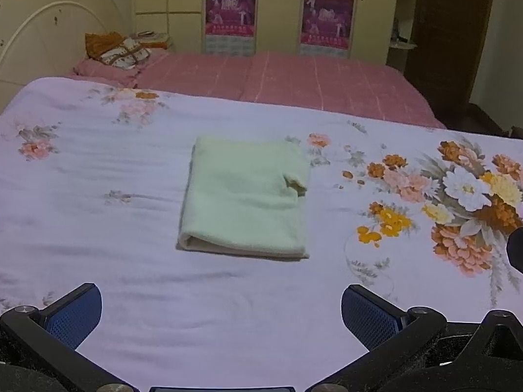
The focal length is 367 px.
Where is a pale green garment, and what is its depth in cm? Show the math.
Pixel: (247, 199)
Endpoints: (184, 196), (304, 200)
Size in pixels = √((304 - 184)² + (200 - 196)²) = 120 px
True size ≈ 18.9 cm
Depth = focal length · true size / size in pixels = 367 · 18.9 / 120 = 57.8 cm
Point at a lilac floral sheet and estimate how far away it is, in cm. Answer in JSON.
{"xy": [76, 203], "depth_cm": 57.2}
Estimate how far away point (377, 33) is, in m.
2.521
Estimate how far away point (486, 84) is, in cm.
293.6
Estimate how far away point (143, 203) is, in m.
0.582
